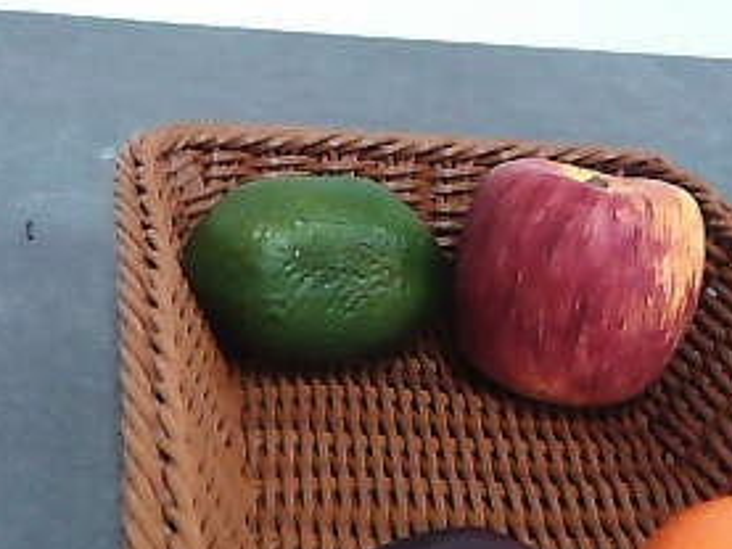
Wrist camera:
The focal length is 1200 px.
Query: Report the depth value at the dark green lime-like fruit near (318, 262). Use m. Just the number.
Result: 0.35
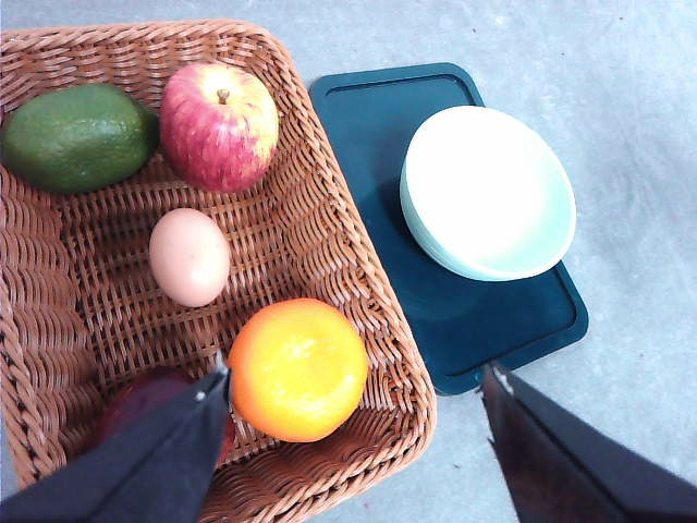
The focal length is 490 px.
Query: Report the depth value at point (368, 374). Use m. Just the number.
Result: 0.30
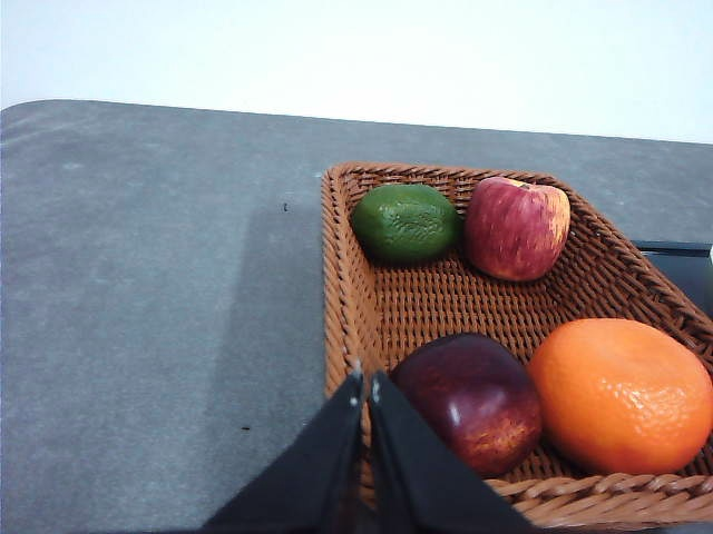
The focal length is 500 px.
Query: Report the depth value at the orange fruit near (623, 394). Use m. Just the number.
Result: 0.21
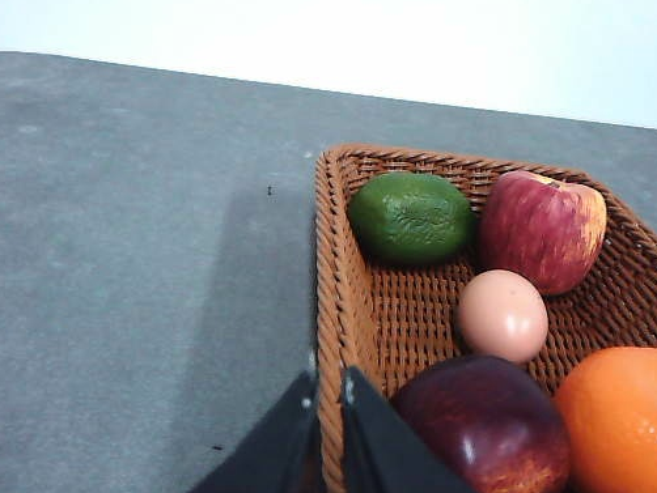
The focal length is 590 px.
Query: Report the depth value at the basket near (346, 324). Use m. Just the number.
Result: 0.24
